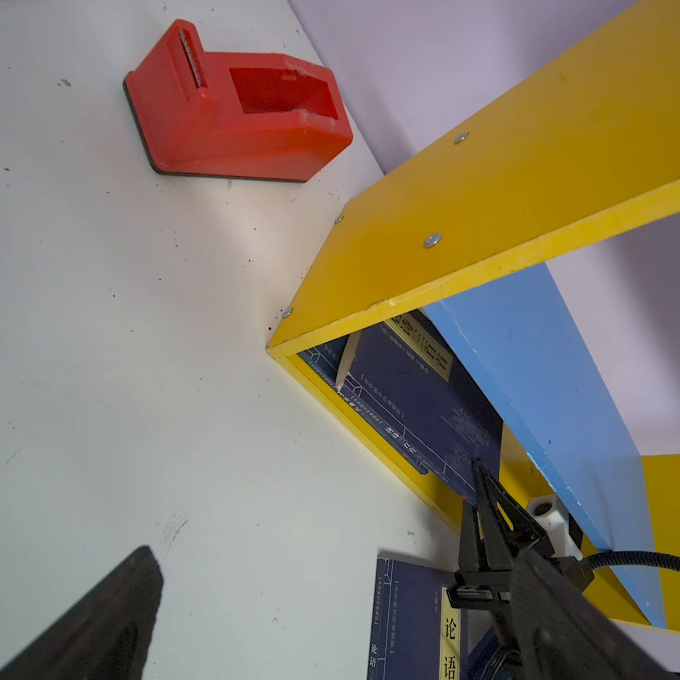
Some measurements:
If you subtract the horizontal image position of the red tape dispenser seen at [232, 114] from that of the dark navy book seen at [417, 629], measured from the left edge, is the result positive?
Yes

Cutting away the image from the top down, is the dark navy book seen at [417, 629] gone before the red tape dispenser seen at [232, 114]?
No

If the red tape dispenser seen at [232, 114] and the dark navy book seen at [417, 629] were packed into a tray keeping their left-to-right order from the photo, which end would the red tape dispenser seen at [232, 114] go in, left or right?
Left

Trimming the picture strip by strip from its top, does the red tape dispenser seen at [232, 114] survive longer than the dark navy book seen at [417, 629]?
No

